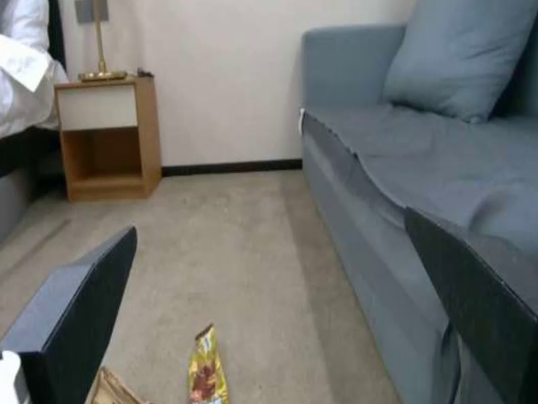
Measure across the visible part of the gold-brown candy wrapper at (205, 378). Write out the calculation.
True span ≈ 7.1 cm
Edge pixels: (188, 382), (224, 375)
Span in pixels = √((224 − 188)² + (382 − 375)²) = 37 px
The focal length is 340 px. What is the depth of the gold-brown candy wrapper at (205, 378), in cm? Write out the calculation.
Distance = focal length × true span / span in pixels = 340 × 7.1 / 37 = 65.2 cm
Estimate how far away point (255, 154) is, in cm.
195.5
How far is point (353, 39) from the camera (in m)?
1.662
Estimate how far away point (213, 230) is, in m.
1.307
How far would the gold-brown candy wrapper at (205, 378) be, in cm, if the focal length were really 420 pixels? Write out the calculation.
Distance = focal length × true span / span in pixels = 420 × 7.1 / 37 = 80.6 cm
